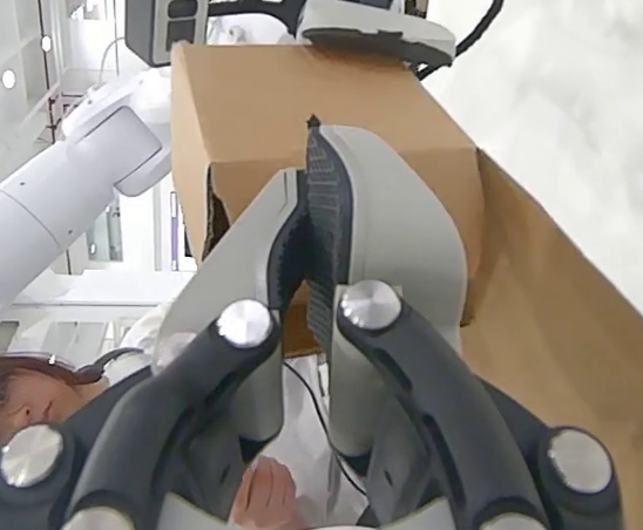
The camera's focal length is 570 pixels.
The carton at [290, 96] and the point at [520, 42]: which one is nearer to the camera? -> The carton at [290, 96]
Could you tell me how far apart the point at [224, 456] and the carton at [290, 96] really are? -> 0.116 metres
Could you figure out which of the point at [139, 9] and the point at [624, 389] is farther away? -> The point at [139, 9]
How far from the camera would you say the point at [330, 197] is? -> 0.109 metres
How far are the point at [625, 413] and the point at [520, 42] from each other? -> 0.391 metres
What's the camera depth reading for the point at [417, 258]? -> 0.099 metres
